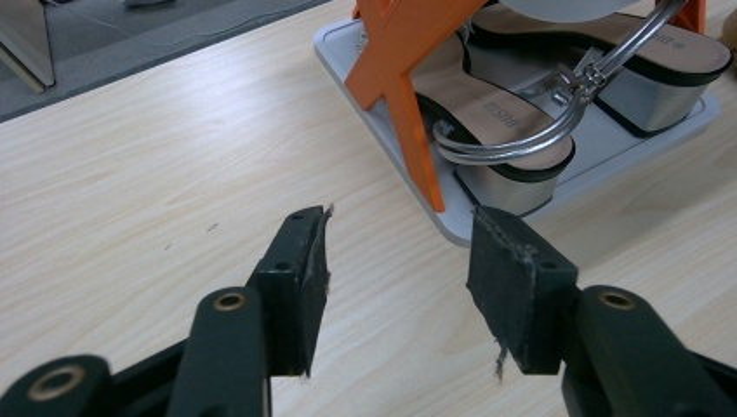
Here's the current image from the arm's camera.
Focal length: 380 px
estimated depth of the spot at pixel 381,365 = 21.8 cm.
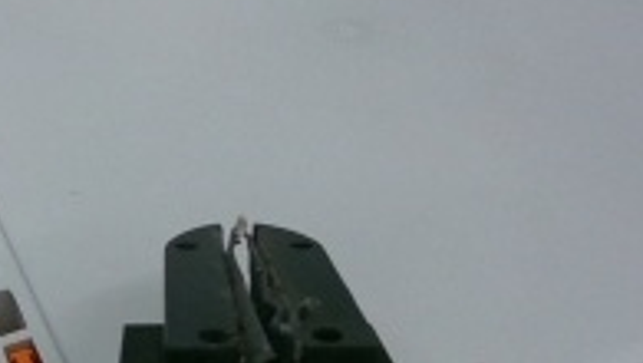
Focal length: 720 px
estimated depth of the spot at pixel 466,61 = 20.5 cm.
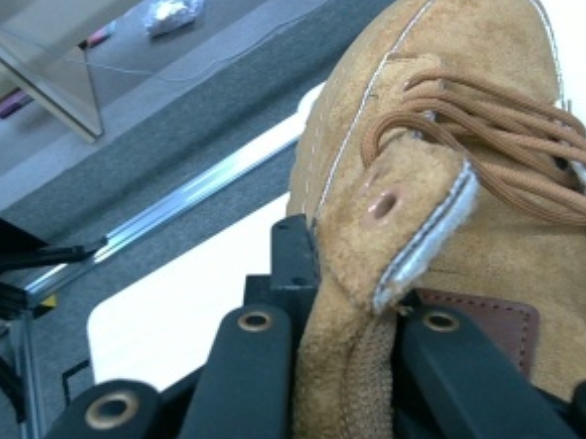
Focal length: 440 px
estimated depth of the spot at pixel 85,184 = 162.6 cm.
